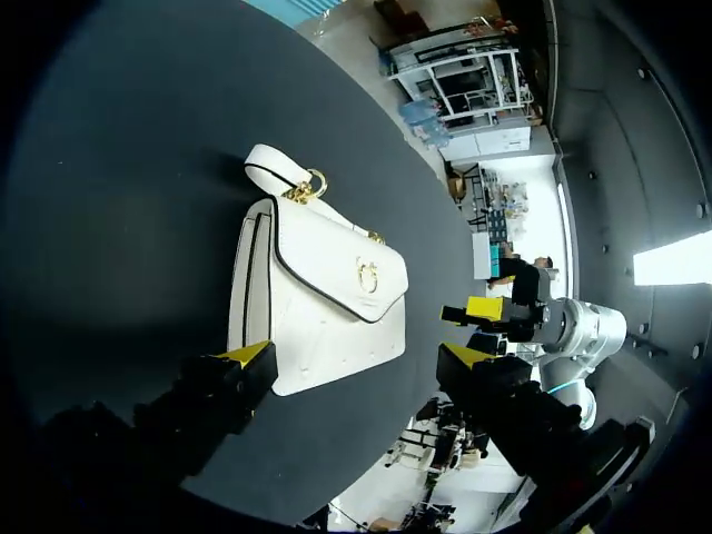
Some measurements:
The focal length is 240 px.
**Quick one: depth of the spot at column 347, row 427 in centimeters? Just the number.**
27.3

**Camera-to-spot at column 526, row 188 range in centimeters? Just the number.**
421.6

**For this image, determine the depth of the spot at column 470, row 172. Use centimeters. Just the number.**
475.7

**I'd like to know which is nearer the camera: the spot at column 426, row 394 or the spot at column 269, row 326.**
spot at column 269, row 326

